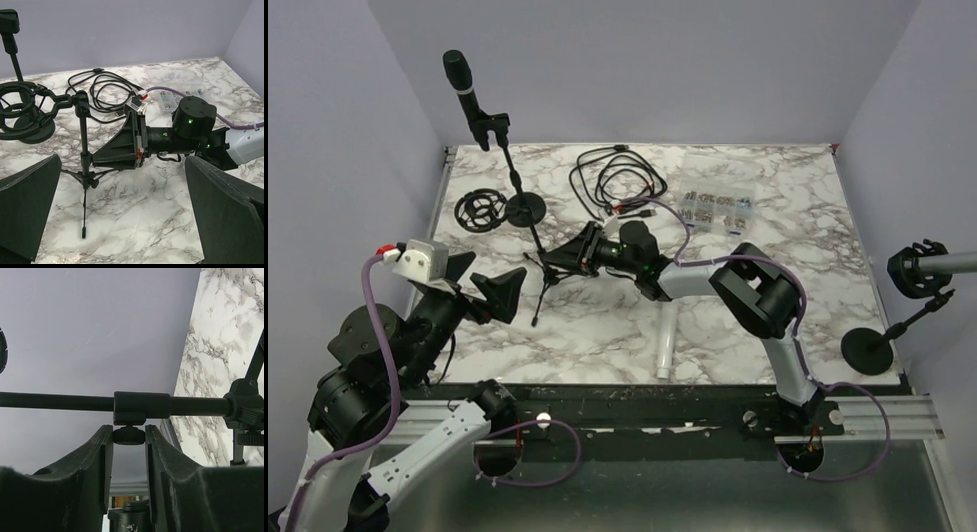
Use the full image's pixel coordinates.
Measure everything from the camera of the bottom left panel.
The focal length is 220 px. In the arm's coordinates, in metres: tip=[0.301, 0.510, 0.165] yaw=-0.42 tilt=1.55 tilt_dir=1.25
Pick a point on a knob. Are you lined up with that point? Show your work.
Knob: pixel (129, 434)
Going straight down, the gripper lands at: (239, 436)
Gap right in the image: about 0.009 m (measured in the arm's xy plane; from this camera angle, the point appears left of the landing spot)
Gap up in the image: about -0.009 m
Image right, in the arm's axes = (cos(yaw), sin(yaw)) = (cos(-0.42), sin(-0.42)) = (0.913, -0.408)
Image up, in the arm's axes = (-sin(yaw), cos(yaw)) = (0.408, 0.913)
Move = gap right * image right + gap up * image up = 0.009 * (0.913, -0.408) + (-0.009) * (0.408, 0.913) = (0.005, -0.012) m
Goal = tip + move = (0.301, 0.510) + (0.005, -0.012) = (0.306, 0.498) m
Length of the move = sqrt(0.005^2 + (-0.012)^2) = 0.013 m
Lined up (within 0.02 m)? 0.013 < 0.02, so yes
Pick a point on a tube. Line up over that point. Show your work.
Tube: pixel (44, 401)
Going straight down, the gripper lands at: (239, 436)
Gap right in the image: about 0.008 m (measured in the arm's xy plane; from this camera angle, the point appears left of the landing spot)
Gap up in the image: about 0.011 m
Image right, in the arm's axes = (cos(yaw), sin(yaw)) = (cos(-0.42), sin(-0.42)) = (0.913, -0.408)
Image up, in the arm's axes = (-sin(yaw), cos(yaw)) = (0.408, 0.913)
Move = gap right * image right + gap up * image up = 0.008 * (0.913, -0.408) + 0.011 * (0.408, 0.913) = (0.012, 0.007) m
Goal = tip + move = (0.301, 0.510) + (0.012, 0.007) = (0.313, 0.517) m
Length of the move = sqrt(0.012^2 + 0.007^2) = 0.014 m
Lined up to begin with (within 0.02 m)? 0.014 < 0.02, so yes
